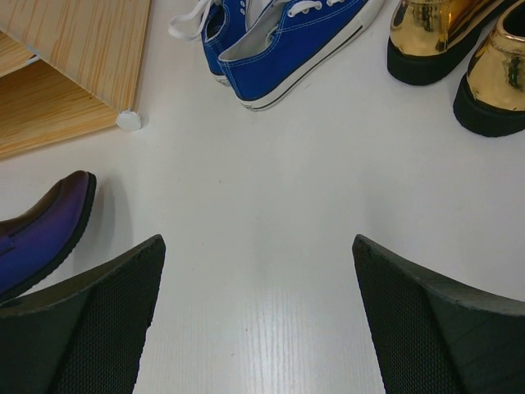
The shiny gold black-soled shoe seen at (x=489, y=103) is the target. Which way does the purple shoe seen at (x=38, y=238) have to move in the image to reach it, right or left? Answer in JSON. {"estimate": "right"}
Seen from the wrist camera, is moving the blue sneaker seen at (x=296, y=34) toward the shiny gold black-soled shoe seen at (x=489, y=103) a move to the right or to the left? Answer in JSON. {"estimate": "right"}
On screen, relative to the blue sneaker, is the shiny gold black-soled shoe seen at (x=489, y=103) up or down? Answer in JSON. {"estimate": "down"}
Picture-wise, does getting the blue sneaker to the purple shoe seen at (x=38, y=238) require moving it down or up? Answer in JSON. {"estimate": "down"}
